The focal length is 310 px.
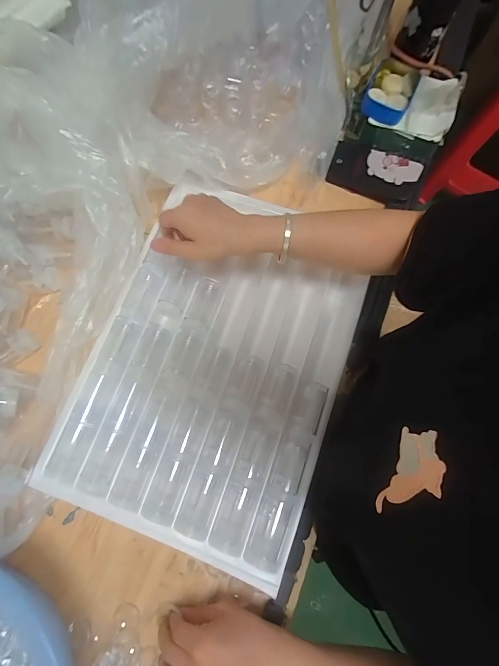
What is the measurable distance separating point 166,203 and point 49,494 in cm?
47.0

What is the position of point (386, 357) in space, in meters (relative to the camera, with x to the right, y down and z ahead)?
(0.170, 0.038, 0.404)

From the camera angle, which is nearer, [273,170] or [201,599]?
[201,599]

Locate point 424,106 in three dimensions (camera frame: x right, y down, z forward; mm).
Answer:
(276, -355, 570)

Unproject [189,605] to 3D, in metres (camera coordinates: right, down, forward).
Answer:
(-0.073, 0.327, 0.323)

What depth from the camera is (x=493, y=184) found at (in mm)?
1274

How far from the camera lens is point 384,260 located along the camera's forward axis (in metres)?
0.394

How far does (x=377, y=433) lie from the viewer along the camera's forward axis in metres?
0.373

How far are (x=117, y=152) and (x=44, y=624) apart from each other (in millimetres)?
545

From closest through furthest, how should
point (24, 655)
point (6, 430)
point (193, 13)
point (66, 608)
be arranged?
point (24, 655) → point (66, 608) → point (6, 430) → point (193, 13)

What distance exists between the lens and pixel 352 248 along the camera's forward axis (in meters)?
0.390

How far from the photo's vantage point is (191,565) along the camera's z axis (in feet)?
1.133

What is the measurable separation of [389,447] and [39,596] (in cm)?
42.5

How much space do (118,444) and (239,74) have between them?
65.6cm

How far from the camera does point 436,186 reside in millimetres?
1331

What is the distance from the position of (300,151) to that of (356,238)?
234 mm

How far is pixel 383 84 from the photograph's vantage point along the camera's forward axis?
569mm

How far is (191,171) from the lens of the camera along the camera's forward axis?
0.503 meters

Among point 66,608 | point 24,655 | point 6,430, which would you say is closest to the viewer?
point 24,655

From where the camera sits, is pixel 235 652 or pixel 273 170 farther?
pixel 273 170

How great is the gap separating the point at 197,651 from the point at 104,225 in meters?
0.489

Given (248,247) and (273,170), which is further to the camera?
(273,170)

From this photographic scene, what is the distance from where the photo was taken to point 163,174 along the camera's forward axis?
1.512 feet
